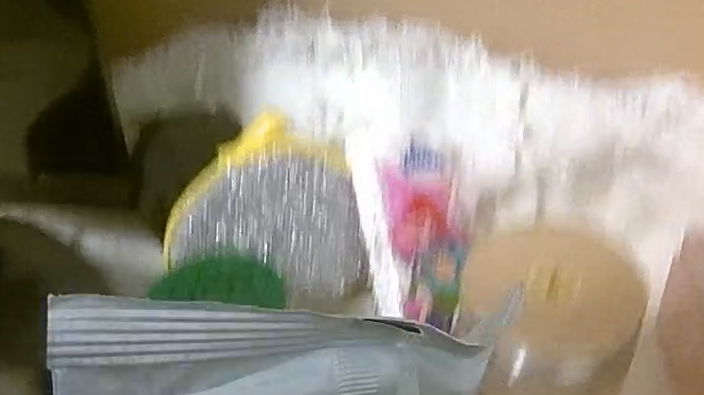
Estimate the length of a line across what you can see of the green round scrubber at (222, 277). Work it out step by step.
Physical size ~ 5.4 cm
Endpoints: (165, 273), (284, 282)
Size in pixels = sqrt((284 - 165)**2 + (282 - 273)**2) = 119 px
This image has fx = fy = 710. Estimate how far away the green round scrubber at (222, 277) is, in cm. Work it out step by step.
Distance = focal length * physical size / size in pixels = 710 * 5.4 / 119 = 32.2 cm
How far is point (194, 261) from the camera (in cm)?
32.2
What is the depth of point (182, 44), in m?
0.39
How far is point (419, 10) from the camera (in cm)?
35.1
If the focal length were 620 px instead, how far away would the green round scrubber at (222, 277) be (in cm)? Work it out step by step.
Distance = focal length * physical size / size in pixels = 620 * 5.4 / 119 = 28.1 cm
